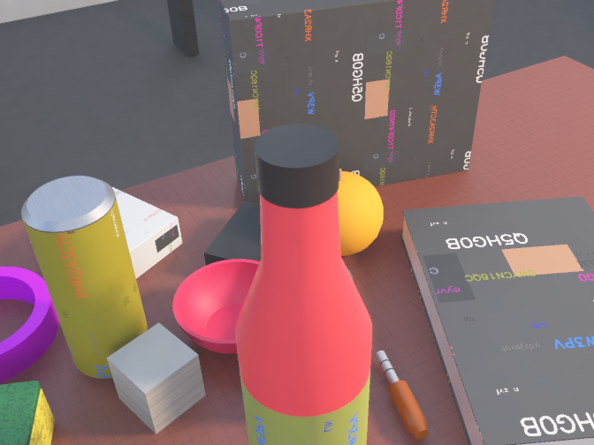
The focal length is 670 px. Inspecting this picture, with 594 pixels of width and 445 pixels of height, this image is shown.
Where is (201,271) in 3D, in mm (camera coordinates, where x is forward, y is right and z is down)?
(483, -70, 36)

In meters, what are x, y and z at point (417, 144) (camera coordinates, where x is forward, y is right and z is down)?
(0.596, 0.108, -0.070)

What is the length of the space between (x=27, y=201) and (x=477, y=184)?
0.395m

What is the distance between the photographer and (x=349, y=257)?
0.537 m

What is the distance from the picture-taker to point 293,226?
0.238 m

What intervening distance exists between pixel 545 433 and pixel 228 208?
1.068 ft

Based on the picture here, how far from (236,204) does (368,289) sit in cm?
15.7

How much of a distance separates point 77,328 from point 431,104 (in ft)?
1.127

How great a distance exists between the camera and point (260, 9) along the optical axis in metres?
0.501

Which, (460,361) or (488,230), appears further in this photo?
(488,230)

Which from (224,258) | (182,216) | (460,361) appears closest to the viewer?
(460,361)

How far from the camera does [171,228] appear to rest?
0.537m

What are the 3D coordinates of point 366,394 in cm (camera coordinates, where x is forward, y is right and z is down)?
(30.1, 3.1, 7.8)

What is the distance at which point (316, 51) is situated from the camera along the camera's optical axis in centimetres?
51.8

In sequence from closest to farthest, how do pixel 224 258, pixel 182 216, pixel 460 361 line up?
pixel 460 361 → pixel 224 258 → pixel 182 216

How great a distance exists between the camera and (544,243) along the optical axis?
501 millimetres

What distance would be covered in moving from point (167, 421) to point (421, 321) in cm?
18.9

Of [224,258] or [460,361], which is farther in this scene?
[224,258]

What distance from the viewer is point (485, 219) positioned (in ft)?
1.725

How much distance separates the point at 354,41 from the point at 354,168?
11.9 centimetres

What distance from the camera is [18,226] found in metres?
0.583

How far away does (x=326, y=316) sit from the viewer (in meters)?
0.261
